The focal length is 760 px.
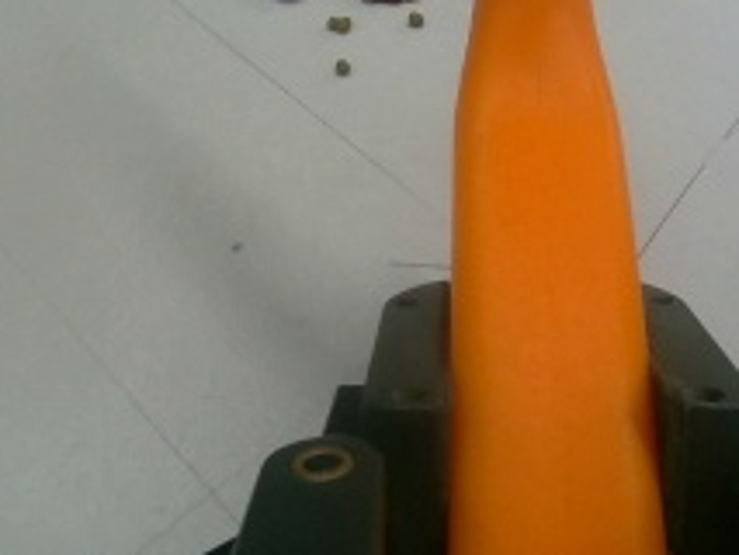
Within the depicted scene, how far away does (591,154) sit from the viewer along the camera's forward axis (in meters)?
0.100

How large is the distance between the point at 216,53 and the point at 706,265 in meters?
0.166

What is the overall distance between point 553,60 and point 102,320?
136 mm

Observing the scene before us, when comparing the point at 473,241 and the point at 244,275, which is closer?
the point at 473,241

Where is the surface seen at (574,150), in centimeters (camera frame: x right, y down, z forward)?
(2.8, -1.7, 10.1)

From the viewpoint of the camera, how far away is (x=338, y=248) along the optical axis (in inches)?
8.24

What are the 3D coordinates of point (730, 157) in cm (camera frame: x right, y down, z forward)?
(11.1, -3.7, 22.3)

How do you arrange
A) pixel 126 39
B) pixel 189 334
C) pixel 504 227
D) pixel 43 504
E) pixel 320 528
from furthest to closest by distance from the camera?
pixel 126 39 > pixel 189 334 > pixel 43 504 > pixel 504 227 > pixel 320 528

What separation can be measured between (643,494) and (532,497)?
12 mm

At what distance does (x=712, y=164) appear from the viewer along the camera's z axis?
221 millimetres

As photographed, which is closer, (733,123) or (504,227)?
(504,227)

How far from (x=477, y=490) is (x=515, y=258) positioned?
0.095 ft

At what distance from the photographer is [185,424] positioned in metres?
0.183

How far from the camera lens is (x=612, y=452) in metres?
0.077

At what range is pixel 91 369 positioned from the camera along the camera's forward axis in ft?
0.629

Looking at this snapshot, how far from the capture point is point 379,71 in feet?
0.812

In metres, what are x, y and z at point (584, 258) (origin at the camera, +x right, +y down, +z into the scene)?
(0.026, -0.002, 0.090)

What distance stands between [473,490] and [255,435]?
0.110m

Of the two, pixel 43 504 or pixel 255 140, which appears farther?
pixel 255 140

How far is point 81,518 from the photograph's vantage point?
0.563 ft

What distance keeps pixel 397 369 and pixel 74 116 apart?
0.188 m

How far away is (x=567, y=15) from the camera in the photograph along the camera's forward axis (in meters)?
0.116

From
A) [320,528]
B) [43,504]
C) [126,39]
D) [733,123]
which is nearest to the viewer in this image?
[320,528]
